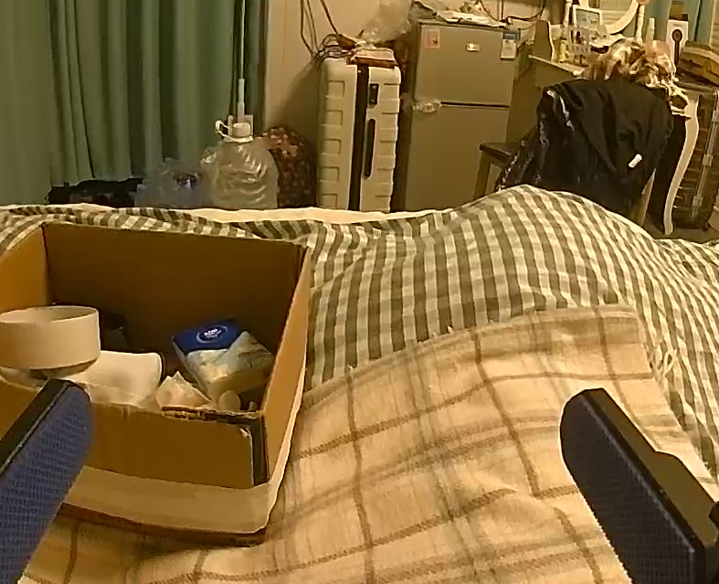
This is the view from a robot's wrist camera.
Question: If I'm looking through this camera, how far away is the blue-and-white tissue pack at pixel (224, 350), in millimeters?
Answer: 382 mm

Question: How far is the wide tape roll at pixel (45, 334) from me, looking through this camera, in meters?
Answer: 0.310 m

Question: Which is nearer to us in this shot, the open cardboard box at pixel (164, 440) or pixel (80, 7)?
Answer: the open cardboard box at pixel (164, 440)

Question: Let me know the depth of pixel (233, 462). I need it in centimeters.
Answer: 25.7 cm

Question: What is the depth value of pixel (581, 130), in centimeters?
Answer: 133.3 cm

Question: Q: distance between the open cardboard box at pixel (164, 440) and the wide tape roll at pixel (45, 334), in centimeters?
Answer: 12.6 cm

